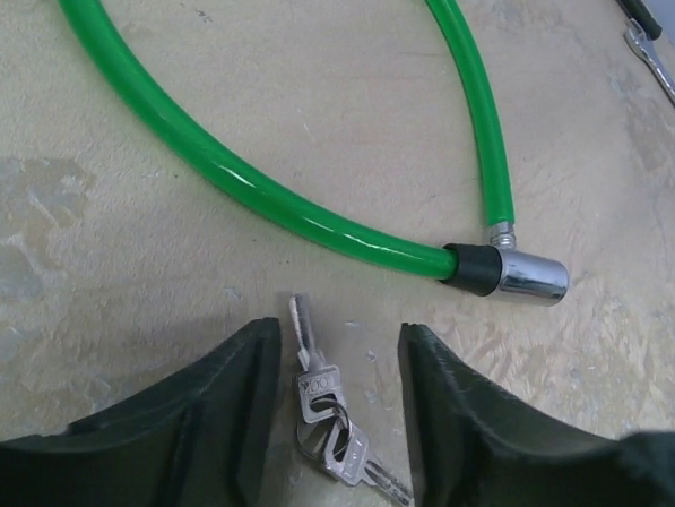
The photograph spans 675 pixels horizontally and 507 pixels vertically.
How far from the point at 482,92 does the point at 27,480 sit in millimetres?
245

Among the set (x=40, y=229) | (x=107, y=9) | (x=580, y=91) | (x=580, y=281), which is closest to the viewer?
(x=40, y=229)

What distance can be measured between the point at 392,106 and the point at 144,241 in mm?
127

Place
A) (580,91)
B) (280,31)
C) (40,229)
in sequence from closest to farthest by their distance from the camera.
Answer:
(40,229)
(280,31)
(580,91)

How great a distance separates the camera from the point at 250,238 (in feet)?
0.550

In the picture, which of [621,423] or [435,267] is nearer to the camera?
[435,267]

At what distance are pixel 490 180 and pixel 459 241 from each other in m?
0.036

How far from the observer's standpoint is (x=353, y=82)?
0.214 meters

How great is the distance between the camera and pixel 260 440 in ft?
0.421

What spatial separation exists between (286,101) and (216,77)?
0.028 m

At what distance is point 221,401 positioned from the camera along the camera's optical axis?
3.70 inches

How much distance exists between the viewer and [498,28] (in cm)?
28.8

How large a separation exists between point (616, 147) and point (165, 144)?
289mm

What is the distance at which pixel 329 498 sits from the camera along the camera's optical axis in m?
0.153

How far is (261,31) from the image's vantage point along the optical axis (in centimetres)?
19.8

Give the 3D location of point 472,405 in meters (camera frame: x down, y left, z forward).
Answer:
(0.026, -0.023, 0.081)

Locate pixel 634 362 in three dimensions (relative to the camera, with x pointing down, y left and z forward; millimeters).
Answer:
(59, -160, 252)

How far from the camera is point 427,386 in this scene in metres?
0.100

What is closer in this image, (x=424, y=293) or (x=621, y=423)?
(x=424, y=293)

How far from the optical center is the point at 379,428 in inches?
6.64

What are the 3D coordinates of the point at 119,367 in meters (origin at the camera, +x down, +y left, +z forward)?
(0.031, 0.060, 0.137)
